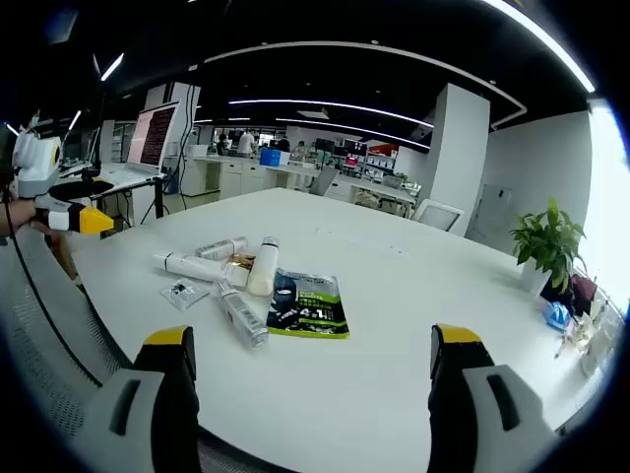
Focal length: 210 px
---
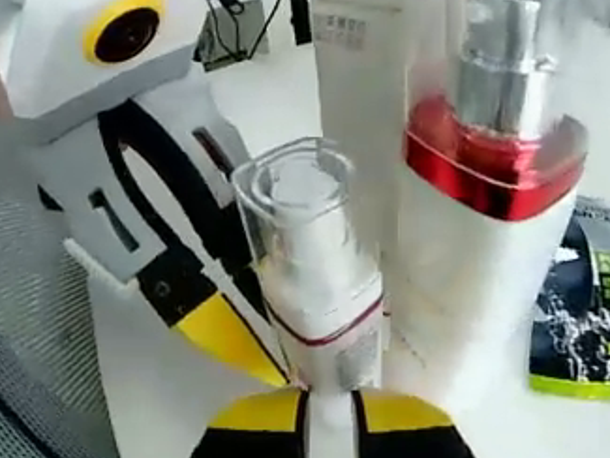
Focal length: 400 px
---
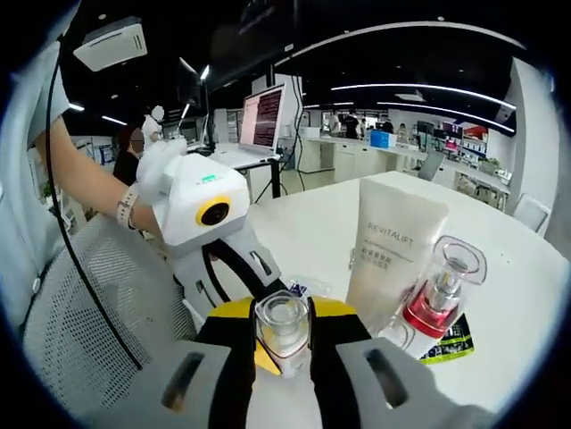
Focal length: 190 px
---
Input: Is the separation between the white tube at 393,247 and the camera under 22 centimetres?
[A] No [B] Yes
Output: [B]
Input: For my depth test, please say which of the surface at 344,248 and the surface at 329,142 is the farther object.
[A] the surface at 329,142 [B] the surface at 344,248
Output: [A]
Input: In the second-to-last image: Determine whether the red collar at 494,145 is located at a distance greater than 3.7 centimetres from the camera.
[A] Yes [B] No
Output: [A]
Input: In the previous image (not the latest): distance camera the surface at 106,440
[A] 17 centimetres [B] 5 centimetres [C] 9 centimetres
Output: [A]
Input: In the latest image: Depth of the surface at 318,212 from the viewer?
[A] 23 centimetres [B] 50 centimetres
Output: [B]
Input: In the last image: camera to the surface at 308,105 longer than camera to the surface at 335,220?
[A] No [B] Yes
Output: [B]
